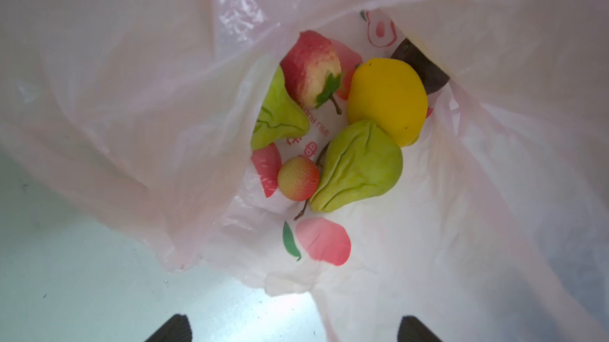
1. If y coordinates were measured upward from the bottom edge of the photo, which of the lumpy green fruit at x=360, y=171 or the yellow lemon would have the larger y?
the yellow lemon
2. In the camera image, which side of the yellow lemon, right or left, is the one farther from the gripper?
right
